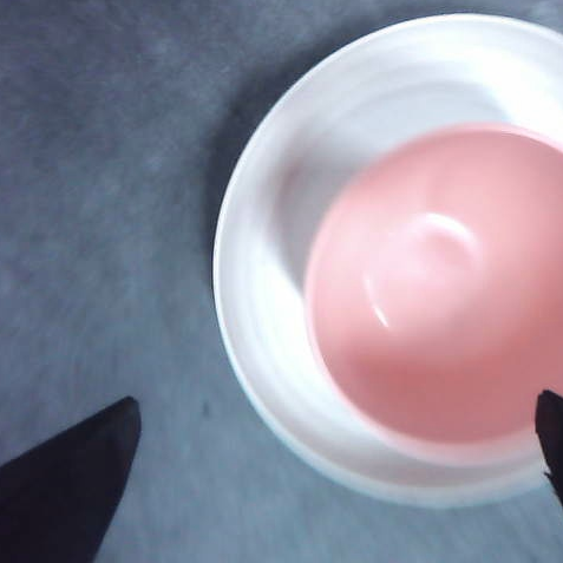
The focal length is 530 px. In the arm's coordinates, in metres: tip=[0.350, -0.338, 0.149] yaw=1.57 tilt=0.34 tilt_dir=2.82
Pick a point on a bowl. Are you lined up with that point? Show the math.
Bowl: at (414, 78)
Going straight down, the gripper lands at: (322, 358)
Gap right in the picture ≈ 0.040 m
Gap up in the picture ≈ 0.109 m
Picture right, in the arm's axes = (cos(yaw), sin(yaw)) = (cos(1.57), sin(1.57)) = (0.001, 1.000)
Picture up, in the arm's axes = (-sin(yaw), cos(yaw)) = (-1.000, 0.001)
Move = gap right × picture right + gap up × picture up = 0.040 × (0.001, 1.000) + 0.109 × (-1.000, 0.001) = (-0.109, 0.040) m
Goal = tip + move = (0.350, -0.338) + (-0.109, 0.040) = (0.241, -0.298) m
Distance to move = √((-0.109)² + 0.040²) = 0.116 m
Lined up (within 0.02 m)? 0.116 ≥ 0.02, so no
